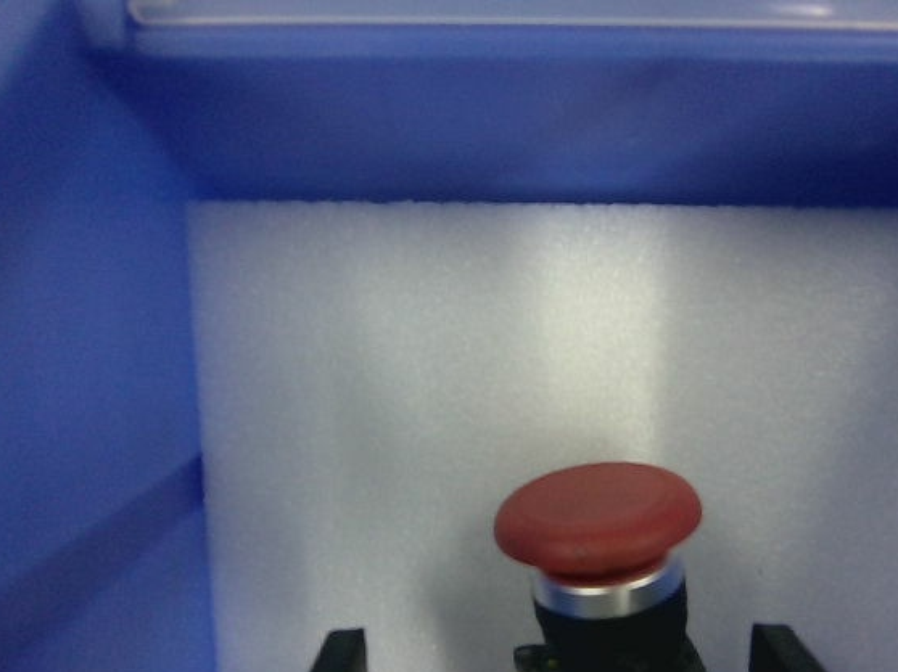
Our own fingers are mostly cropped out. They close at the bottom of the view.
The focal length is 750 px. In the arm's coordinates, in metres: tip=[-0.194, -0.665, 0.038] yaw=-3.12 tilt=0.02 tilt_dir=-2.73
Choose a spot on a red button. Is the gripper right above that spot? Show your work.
Red button: pixel (602, 523)
Going straight down, the gripper lands at: (555, 655)
Gap right in the picture ≈ 0.008 m
Gap up in the picture ≈ 0.035 m
Picture right, in the arm's axes = (cos(yaw), sin(yaw)) = (cos(-3.12), sin(-3.12)) = (-1.000, -0.022)
Picture up, in the arm's axes = (-sin(yaw), cos(yaw)) = (0.022, -1.000)
Move = gap right × picture right + gap up × picture up = 0.008 × (-1.000, -0.022) + 0.035 × (0.022, -1.000) = (-0.007, -0.035) m
New position = tip + move = (-0.194, -0.665) + (-0.007, -0.035) = (-0.201, -0.700) m
Length of the move = √((-0.007)² + (-0.035)²) = 0.036 m
Lined up (within 0.02 m)? 0.036 ≥ 0.02, so no
